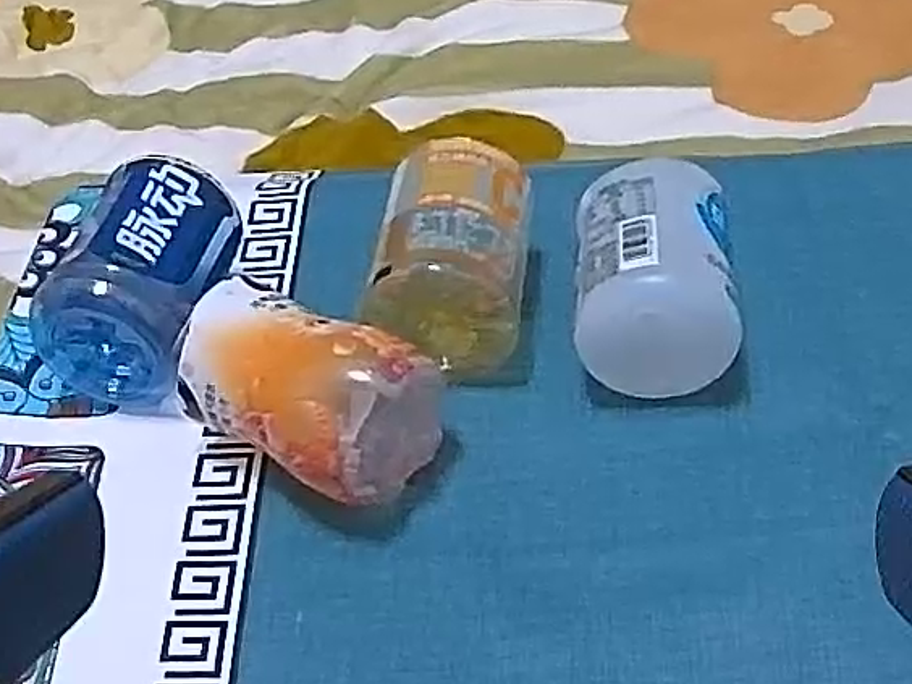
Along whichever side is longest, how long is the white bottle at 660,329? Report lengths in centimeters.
Taking its longest dimension, the white bottle at 660,329 measures about 8.9 centimeters.
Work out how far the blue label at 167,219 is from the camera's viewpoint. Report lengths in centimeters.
Relative to the camera, the blue label at 167,219 sits at a depth of 45.5 centimeters.
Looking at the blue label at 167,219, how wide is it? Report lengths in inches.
The blue label at 167,219 is roughly 2.3 inches across.
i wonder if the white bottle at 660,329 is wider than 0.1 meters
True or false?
false
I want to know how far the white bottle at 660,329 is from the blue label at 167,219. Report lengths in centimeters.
The vector from the white bottle at 660,329 to the blue label at 167,219 has a length of 19.2 centimeters.
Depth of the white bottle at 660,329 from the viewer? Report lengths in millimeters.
The range from the camera to the white bottle at 660,329 is 413 millimeters.
